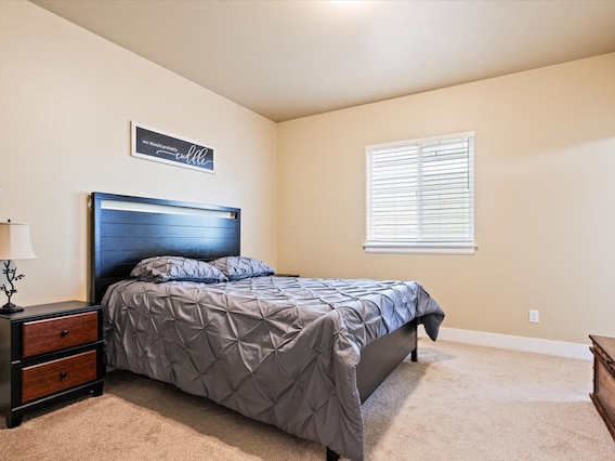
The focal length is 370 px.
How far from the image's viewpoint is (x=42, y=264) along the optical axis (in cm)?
265

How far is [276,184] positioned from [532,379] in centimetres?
361

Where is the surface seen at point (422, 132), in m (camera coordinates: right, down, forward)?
(1.27, -1.08, 3.98)

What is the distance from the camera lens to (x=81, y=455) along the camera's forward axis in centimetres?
186

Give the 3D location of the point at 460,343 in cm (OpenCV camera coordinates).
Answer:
(157, 116, 369)

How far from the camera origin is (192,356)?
2.26 meters

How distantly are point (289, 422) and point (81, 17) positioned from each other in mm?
3116

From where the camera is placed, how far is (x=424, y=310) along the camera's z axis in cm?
300

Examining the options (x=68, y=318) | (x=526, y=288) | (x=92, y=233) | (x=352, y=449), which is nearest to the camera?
(x=352, y=449)

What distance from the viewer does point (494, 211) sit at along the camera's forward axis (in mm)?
3595

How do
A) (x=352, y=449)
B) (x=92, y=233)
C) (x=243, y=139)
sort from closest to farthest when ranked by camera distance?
(x=352, y=449) < (x=92, y=233) < (x=243, y=139)

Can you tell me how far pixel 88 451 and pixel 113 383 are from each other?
3.16ft

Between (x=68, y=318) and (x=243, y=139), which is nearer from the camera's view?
(x=68, y=318)

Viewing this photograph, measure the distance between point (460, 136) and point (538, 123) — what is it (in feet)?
2.30

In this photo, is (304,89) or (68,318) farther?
(304,89)

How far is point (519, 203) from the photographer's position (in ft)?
11.4

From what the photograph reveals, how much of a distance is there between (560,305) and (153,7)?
163 inches

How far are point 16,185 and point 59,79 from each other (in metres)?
0.85

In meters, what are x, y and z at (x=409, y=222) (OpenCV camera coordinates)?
(1.15, -0.09, 4.07)

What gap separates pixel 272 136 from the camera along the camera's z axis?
5011mm

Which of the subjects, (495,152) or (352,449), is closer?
(352,449)

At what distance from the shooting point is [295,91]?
4.01 m

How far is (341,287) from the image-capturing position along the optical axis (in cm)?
286
